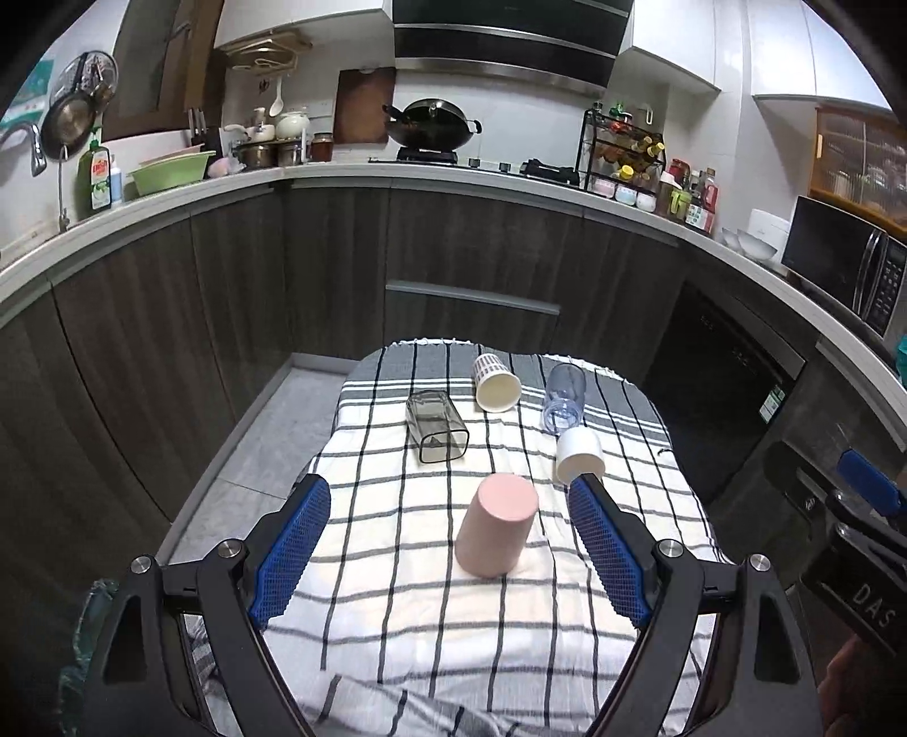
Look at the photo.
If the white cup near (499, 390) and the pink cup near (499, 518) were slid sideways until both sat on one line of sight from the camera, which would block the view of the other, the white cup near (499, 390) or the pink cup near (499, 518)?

the pink cup

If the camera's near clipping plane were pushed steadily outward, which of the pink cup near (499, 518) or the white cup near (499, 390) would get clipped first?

the pink cup

